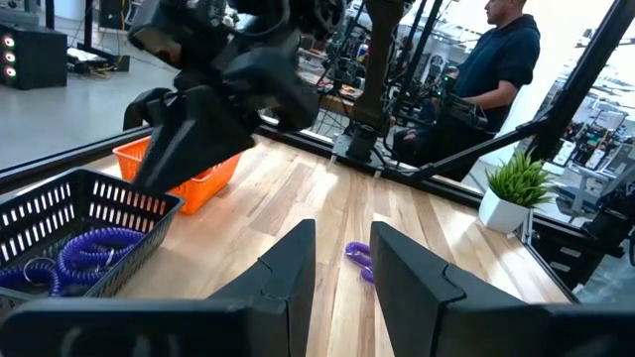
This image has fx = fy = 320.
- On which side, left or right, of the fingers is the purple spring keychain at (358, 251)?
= right
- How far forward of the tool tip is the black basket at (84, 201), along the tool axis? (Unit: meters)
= 0.205
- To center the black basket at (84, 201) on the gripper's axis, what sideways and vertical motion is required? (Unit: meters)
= left: 0.254 / down: 0.076
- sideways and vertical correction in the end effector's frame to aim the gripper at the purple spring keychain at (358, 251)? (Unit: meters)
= right: 0.040 / down: 0.176
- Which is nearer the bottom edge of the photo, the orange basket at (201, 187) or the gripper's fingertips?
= the gripper's fingertips
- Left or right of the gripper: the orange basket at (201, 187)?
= left
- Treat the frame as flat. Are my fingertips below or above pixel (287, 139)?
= below
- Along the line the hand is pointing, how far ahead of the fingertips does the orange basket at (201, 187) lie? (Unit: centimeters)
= 26.4
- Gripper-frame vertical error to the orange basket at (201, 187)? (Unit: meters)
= down: 0.083
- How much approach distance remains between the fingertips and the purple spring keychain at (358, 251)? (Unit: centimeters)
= 27.3
